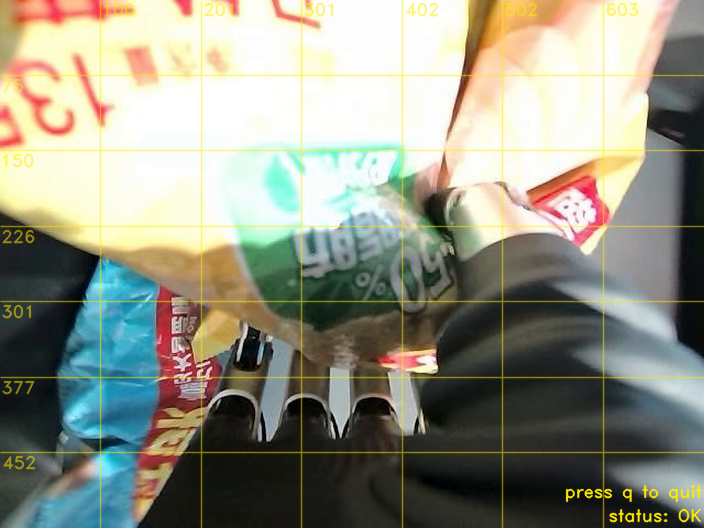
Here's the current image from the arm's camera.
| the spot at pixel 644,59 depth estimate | 10 cm |
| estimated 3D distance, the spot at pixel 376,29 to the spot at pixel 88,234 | 7 cm |
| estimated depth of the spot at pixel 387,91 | 7 cm |
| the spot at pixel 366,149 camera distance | 7 cm |
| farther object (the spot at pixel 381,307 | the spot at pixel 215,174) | the spot at pixel 381,307 |
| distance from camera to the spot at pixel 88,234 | 7 cm |
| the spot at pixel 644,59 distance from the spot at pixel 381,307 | 10 cm |
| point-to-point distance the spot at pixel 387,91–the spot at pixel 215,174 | 4 cm |
